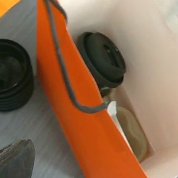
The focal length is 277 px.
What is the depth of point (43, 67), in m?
0.390
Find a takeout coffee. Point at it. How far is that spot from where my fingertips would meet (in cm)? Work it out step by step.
Where the fingertips would meet: at (112, 145), depth ≈ 14.9 cm
Takeout coffee: at (101, 58), depth ≈ 36.6 cm
Forward = object depth - fingertip depth = 36.6 - 14.9 = 21.7 cm
Right of the fingertips ≈ -1.9 cm
Down from the fingertips ≈ -8.8 cm
Distance = √(forward² + right² + down²) = √(21.7² + (-1.9)² + (-8.8)²) = 23.5 cm
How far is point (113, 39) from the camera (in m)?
0.417
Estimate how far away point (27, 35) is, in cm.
48.4
